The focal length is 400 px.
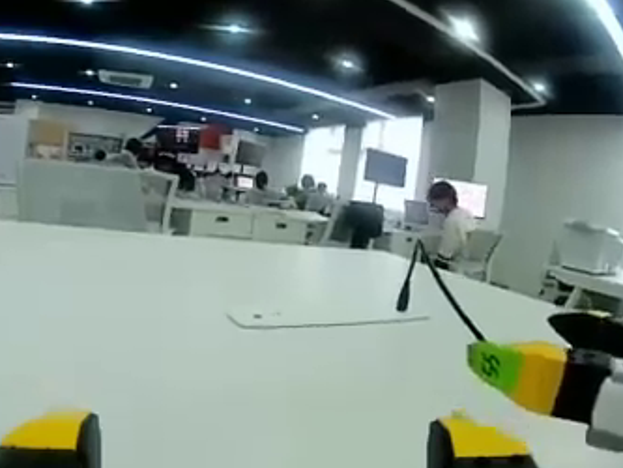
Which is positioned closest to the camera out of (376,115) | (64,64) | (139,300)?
(139,300)

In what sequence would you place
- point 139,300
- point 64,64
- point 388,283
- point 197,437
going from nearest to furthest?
point 197,437 → point 139,300 → point 388,283 → point 64,64

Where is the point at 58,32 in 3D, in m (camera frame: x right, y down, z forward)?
(-3.126, -2.605, 3.797)

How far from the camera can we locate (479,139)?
428.8cm

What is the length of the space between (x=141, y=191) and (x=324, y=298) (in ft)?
2.756

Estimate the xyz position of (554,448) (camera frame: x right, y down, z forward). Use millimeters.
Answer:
(195, 162, 230)

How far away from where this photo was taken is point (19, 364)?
222mm

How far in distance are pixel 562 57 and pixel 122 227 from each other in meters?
4.577

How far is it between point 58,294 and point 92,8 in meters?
4.487

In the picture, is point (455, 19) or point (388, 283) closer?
point (388, 283)

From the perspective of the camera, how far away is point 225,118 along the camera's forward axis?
5643 mm

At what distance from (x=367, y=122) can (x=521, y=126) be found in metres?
2.534

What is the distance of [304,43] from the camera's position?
448.2 cm

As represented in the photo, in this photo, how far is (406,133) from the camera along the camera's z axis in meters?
6.357

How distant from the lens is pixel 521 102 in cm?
480.8

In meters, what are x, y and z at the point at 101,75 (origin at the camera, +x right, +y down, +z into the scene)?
(-2.774, -2.167, 4.497)

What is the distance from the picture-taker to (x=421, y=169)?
619.9 cm

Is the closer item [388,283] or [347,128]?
[388,283]

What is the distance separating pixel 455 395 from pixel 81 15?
497.2cm

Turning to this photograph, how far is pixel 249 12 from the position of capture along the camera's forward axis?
3749 mm

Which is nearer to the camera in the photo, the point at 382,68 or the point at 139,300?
the point at 139,300

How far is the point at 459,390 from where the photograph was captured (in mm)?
330

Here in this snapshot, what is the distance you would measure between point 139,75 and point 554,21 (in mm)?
5039
